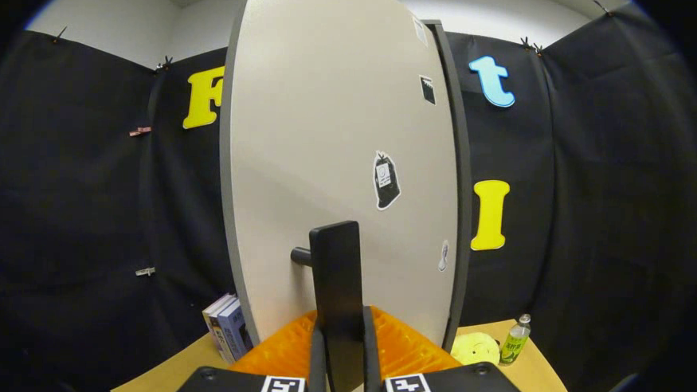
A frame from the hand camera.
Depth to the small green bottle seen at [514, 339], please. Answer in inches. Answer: Maybe 17 inches.
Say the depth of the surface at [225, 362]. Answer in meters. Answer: Its depth is about 0.57 meters.
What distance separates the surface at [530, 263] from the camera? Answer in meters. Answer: Roughly 0.79 meters from the viewpoint.
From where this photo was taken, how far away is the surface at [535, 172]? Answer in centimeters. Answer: That's 77 centimeters.
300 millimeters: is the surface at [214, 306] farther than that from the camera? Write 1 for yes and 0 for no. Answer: 1
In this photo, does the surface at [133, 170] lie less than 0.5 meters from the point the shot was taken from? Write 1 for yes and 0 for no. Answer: 0
